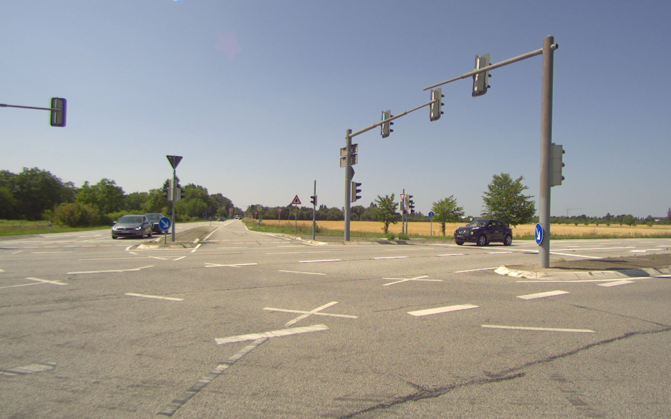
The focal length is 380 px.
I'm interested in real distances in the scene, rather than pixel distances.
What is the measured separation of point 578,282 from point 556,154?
387 centimetres

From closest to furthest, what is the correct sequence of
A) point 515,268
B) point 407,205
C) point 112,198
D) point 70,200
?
point 515,268, point 407,205, point 70,200, point 112,198

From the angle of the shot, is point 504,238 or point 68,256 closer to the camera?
point 68,256

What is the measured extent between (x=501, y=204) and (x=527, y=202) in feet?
9.32

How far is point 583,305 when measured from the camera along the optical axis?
21.5 ft

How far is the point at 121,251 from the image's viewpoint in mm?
13545

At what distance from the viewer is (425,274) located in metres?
9.41

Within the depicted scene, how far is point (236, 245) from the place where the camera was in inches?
693

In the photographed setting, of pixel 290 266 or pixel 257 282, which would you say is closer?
pixel 257 282

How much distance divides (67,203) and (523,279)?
2357 inches

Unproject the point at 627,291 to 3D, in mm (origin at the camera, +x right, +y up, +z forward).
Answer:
(6081, -1632, 7725)

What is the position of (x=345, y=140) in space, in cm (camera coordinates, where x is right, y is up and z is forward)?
(59, 393, 2259)

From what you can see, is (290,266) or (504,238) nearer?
(290,266)

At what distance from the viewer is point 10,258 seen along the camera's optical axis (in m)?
11.3

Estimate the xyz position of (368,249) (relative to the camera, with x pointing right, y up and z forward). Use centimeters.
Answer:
(139, -160, 1586)

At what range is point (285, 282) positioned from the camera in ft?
26.3

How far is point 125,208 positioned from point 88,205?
1869cm

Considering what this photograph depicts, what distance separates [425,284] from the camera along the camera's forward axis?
8026mm

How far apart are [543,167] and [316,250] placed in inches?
330

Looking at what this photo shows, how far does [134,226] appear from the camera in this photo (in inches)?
944

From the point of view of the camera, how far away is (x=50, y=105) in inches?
744

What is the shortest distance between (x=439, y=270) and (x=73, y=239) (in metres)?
19.6

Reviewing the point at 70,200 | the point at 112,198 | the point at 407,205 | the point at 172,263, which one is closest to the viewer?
the point at 172,263
